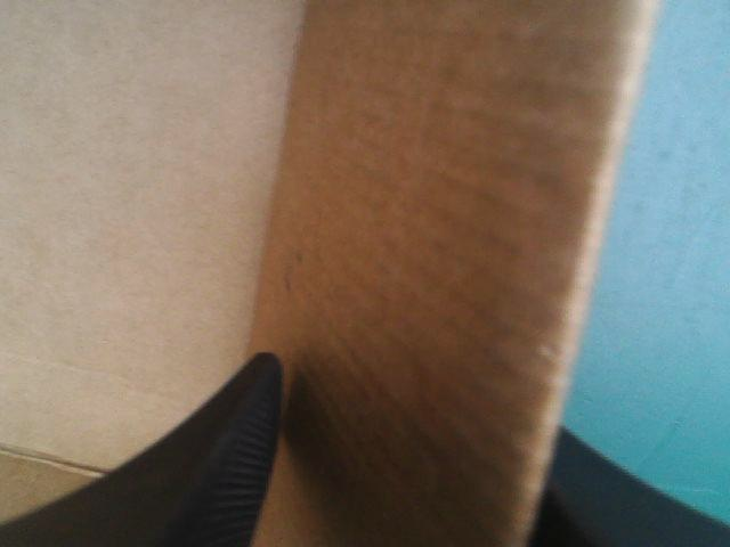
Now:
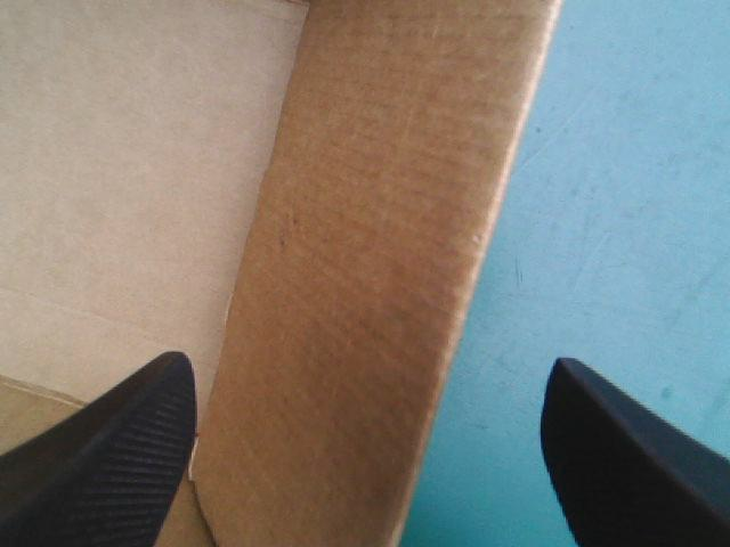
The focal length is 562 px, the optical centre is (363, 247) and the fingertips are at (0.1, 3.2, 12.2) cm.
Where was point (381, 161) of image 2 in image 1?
[388, 183]
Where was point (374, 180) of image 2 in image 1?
[381, 214]
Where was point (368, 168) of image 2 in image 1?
[373, 193]
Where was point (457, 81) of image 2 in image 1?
[490, 42]
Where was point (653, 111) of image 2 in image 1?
out of view
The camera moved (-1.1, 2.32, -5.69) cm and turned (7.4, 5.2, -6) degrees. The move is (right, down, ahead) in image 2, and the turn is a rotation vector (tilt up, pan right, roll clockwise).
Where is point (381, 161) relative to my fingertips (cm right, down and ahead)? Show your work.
In image 1: (388, 183)
Lens distortion: small
With the camera's turn undone = (388, 183) rotated by (-7.4, -5.2, 6) degrees = (340, 256)
Disparity in y = 256 − 161 = 95 px
Pixels from centre = 256 − 247 = 9 px
Depth = (focal length × move down − pixels from centre × move ahead) ÷ disparity = (562 × 2.32 − 9 × (-5.69)) ÷ 95 = (1303.84 − (-51.21)) ÷ 95 = 1355.05 ÷ 95 = 14.3 cm
Right of the camera = (x − centre x) × depth ÷ focal length = (381 − 363) × 14.3 ÷ 562 = 0.5 cm
Down from the camera = (y − centre y) × depth ÷ focal length = (161 − 247) × 14.3 ÷ 562 = -2.2 cm
Offset = (right, down, depth) − fingertips = (0.5, -2.2, 14.3) − (0.1, 3.2, 12.2) = (0.4, -5.4, 2.1) cm
Between the fingers? no
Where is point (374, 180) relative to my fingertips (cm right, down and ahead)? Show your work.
In image 1: (381, 214)
Lens distortion: small
With the camera's turn undone = (381, 214) rotated by (-7.4, -5.2, 6) degrees = (330, 286)
Disparity in y = 286 − 180 = 106 px
Pixels from centre = 286 − 247 = 39 px
Depth = (focal length × move down − pixels from centre × move ahead) ÷ disparity = (562 × 2.32 − 39 × (-5.69)) ÷ 106 = (1303.84 − (-221.91)) ÷ 106 = 1525.75 ÷ 106 = 14.4 cm
Right of the camera = (x − centre x) × depth ÷ focal length = (374 − 363) × 14.4 ÷ 562 = 0.3 cm
Down from the camera = (y − centre y) × depth ÷ focal length = (180 − 247) × 14.4 ÷ 562 = -1.7 cm
Offset = (right, down, depth) − fingertips = (0.3, -1.7, 14.4) − (0.1, 3.2, 12.2) = (0.2, -4.9, 2.2) cm
Between the fingers? no
